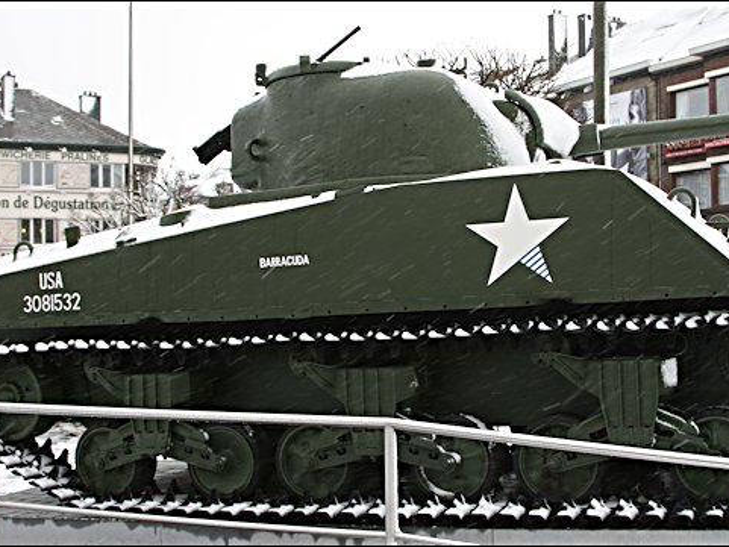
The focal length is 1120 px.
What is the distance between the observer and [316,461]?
28.3 ft

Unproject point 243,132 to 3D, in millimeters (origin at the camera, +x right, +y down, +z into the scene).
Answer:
(-1120, -1304, 10442)

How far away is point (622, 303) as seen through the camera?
7.84 metres

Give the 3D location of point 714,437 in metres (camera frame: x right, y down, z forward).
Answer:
(2.48, 1.16, 7.87)

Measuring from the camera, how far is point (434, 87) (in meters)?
9.48

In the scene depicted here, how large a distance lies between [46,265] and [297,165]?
7.37 ft

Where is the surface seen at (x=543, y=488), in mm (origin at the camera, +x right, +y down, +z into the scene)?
(1306, 1573, 8154)

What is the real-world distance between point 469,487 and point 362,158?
291 centimetres

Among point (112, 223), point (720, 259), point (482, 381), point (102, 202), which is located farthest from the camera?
point (102, 202)

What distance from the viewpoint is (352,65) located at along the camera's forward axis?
9.91 m

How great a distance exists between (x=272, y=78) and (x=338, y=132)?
103 centimetres

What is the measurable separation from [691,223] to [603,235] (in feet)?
1.97

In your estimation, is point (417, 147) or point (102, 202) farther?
point (102, 202)

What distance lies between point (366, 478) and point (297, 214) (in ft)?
7.04

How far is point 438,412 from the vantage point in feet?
29.6

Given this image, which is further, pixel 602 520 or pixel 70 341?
pixel 70 341

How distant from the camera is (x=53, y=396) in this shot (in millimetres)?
9593

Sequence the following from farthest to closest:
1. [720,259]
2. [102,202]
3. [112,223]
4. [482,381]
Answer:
[102,202] > [112,223] > [482,381] > [720,259]

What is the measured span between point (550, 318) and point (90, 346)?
12.3 feet

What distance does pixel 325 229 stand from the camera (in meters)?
8.46

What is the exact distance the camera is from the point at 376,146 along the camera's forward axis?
9.44 m

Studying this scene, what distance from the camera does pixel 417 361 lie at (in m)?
8.56
